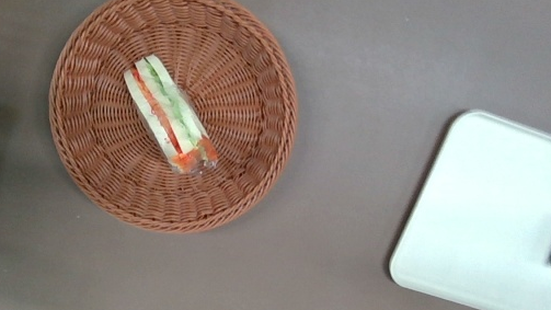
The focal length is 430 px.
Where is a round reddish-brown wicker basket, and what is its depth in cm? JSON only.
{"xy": [93, 179], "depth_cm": 53.5}
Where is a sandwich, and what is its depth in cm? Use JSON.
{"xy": [168, 113], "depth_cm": 45.9}
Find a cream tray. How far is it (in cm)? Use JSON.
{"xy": [486, 236], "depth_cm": 60.9}
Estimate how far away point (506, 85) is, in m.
0.559
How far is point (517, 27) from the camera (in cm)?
54.2
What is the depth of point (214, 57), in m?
0.528
